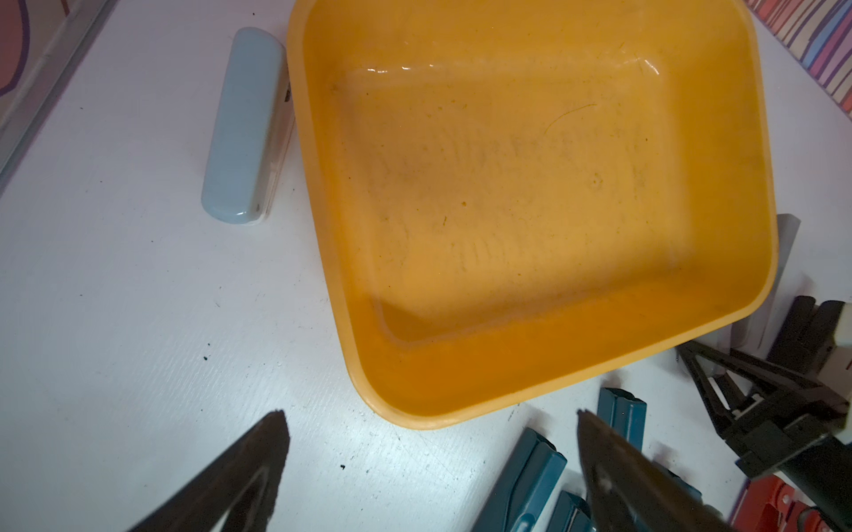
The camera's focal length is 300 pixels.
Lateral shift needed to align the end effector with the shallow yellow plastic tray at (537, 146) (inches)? 3.9 in right
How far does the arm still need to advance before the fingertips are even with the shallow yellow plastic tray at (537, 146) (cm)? About 21.6 cm
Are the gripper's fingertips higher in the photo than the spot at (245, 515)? Yes
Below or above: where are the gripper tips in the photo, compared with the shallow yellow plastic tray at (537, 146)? Below
